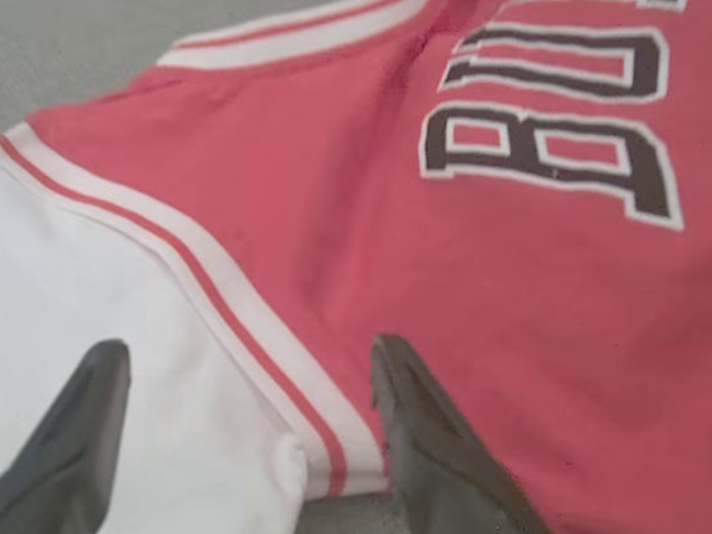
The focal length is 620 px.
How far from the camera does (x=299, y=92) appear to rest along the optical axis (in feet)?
0.70

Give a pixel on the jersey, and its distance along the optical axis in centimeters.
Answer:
[578,301], 14.6 centimeters

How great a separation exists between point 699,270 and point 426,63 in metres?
0.12

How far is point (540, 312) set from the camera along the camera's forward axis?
148 mm

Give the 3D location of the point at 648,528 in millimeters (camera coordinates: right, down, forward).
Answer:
(53, 48, 120)

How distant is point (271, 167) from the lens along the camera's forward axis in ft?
0.64

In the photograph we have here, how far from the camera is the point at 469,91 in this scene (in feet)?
0.61

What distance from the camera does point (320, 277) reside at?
0.570ft

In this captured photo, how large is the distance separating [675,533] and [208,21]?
0.887ft

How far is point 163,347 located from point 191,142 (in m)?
0.08

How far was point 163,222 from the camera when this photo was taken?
181 mm

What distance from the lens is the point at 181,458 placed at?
0.14 metres

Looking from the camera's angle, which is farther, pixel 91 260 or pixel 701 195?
pixel 91 260

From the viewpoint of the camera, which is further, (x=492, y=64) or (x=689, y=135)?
(x=492, y=64)

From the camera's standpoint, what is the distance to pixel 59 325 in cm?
15.7

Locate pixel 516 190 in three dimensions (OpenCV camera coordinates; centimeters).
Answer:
(3.9, -1.9, 16.3)

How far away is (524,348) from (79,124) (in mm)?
157

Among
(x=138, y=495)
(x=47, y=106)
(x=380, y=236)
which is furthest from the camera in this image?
(x=47, y=106)
